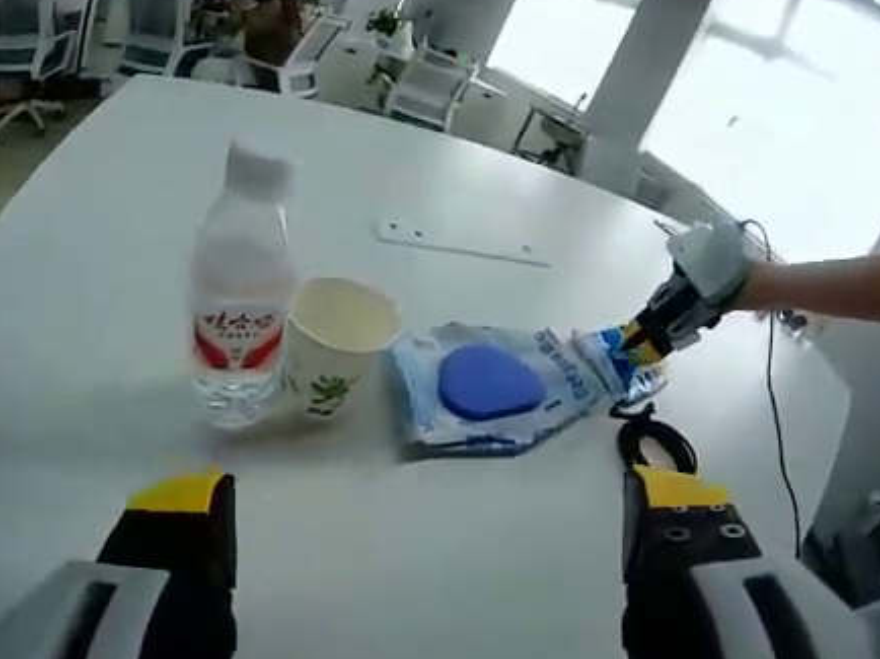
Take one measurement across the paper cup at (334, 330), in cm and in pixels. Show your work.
Real size: about 9.1 cm
Endpoints: (287, 402), (365, 285)
Apparent size = sqrt((365 - 287)^2 + (402 - 285)^2) = 141 px
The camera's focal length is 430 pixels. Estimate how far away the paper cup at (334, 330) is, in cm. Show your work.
Distance from the camera = focal length * real size / apparent size = 430 * 9.1 / 141 = 27.8 cm
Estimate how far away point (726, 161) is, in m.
2.108
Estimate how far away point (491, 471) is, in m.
0.293
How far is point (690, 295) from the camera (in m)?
0.401
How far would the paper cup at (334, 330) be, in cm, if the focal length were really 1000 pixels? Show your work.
Distance from the camera = focal length * real size / apparent size = 1000 * 9.1 / 141 = 64.5 cm
